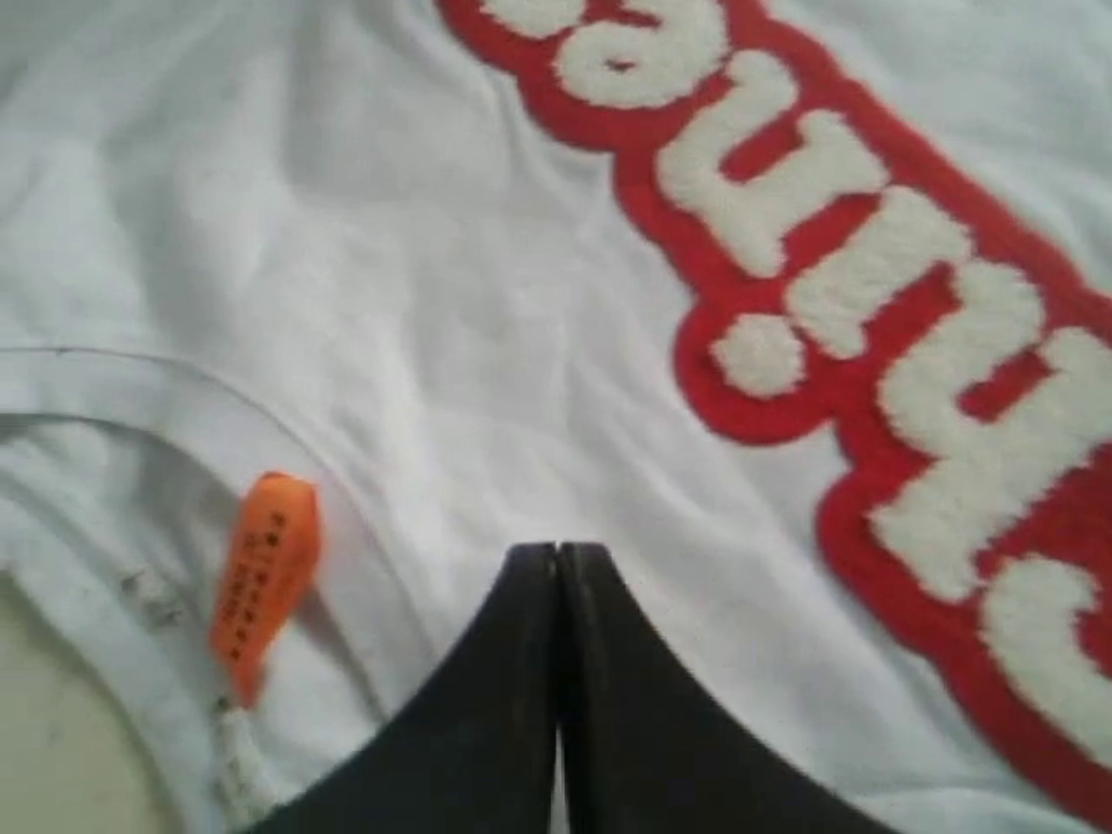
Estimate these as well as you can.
1. Width of the orange neck tag seen at x=275, y=542 please.
1.7 cm
2. Straight-line distance, the white T-shirt seen at x=303, y=247 to the orange neck tag seen at x=275, y=542?
9.4 cm
3. Compute the depth of the orange neck tag seen at x=275, y=542 in camera coordinates.
17.2 cm
